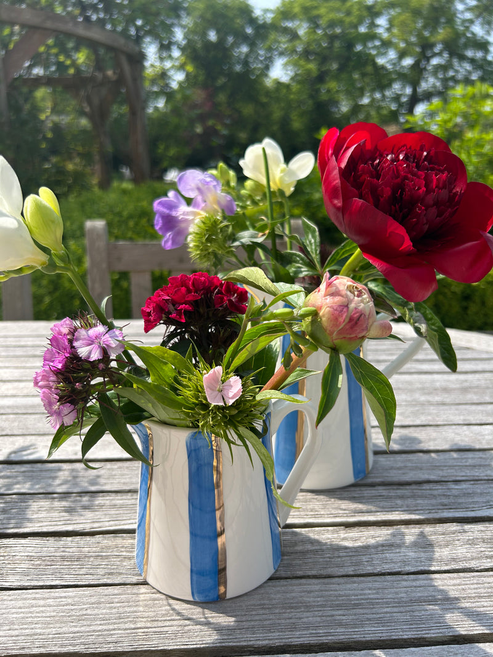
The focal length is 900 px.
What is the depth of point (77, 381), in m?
0.443
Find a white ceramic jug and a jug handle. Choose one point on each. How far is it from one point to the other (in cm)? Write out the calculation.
White ceramic jug: pixel (211, 510), depth ≈ 48.4 cm
Jug handle: pixel (304, 455), depth ≈ 52.1 cm
Difference across the image ≈ 5.8 cm
Depth difference = 52.1 - 48.4 = 3.7 cm
Total distance = √(difference across the image² + depth difference²) = √(5.8² + 3.7²) = 6.9 cm
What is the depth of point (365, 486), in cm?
62.2
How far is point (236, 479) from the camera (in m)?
0.486
